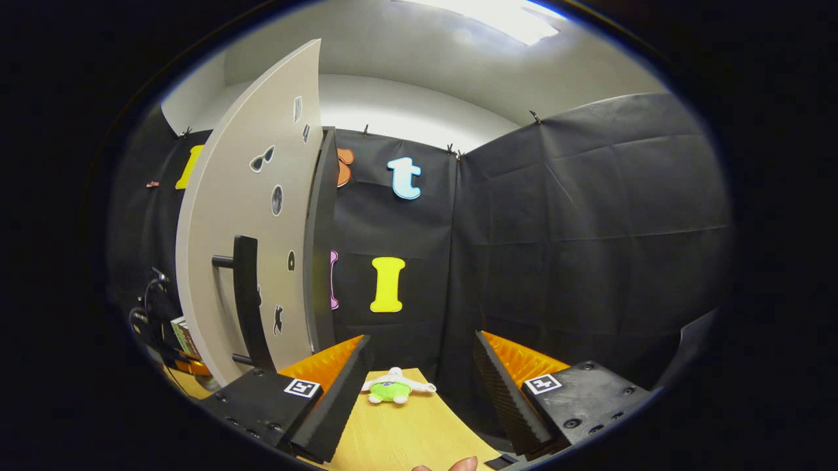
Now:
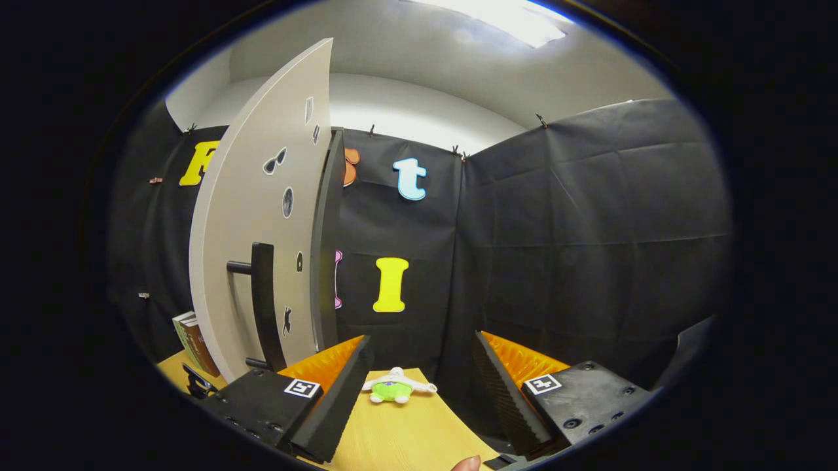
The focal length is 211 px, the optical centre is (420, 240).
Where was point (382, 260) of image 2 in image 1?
[378, 259]
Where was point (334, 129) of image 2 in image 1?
[325, 129]
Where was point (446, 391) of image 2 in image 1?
[446, 391]
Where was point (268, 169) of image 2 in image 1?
[255, 166]
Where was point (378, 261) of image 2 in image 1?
[374, 261]
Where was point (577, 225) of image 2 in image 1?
[573, 220]
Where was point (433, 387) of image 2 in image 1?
[432, 387]
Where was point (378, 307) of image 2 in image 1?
[375, 307]
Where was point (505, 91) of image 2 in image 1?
[499, 89]
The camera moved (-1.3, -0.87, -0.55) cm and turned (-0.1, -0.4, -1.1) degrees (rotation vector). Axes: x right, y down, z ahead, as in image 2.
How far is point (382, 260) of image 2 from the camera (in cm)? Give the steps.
Match in image 1: (378, 259)
Lens distortion: small
Corrected for the turn = (378, 259) rotated by (0.1, 0.4, 1.1) degrees = (379, 258)
Disparity in x = 379 - 382 = -3 px, too small to triangulate
Estimated depth ~ 104.6 cm
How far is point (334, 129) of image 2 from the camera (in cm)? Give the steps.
Match in image 1: (325, 129)
Lens distortion: too large to triangulate
Estimated depth ~ 45.7 cm
